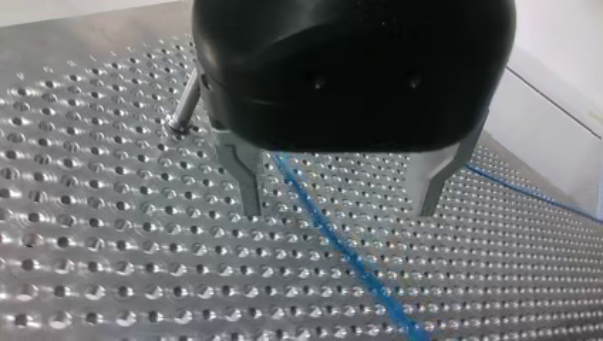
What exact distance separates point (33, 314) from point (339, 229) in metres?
0.213

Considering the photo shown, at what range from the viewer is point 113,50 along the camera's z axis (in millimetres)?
350

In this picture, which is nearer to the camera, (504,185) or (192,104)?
(192,104)

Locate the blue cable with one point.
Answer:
(356, 263)

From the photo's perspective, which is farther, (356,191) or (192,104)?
(356,191)

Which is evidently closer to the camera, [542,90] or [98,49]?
[98,49]

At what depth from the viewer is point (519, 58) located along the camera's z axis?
1.105 meters

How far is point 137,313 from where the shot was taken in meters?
0.216

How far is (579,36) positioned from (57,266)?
3.977 feet

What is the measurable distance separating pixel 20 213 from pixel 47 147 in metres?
0.052

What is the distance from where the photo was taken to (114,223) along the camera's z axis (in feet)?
0.798

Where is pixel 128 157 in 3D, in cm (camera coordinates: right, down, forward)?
(-11.5, -1.8, 28.2)

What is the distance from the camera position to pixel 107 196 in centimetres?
25.3

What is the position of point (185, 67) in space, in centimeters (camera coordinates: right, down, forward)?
(-10.8, -10.4, 38.7)

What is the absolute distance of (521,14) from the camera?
109.2 cm

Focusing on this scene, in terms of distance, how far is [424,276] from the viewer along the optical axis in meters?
0.360

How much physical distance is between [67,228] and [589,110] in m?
1.185

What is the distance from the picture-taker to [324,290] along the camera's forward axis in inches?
11.57

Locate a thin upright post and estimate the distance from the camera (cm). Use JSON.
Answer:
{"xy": [185, 107], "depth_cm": 31.2}
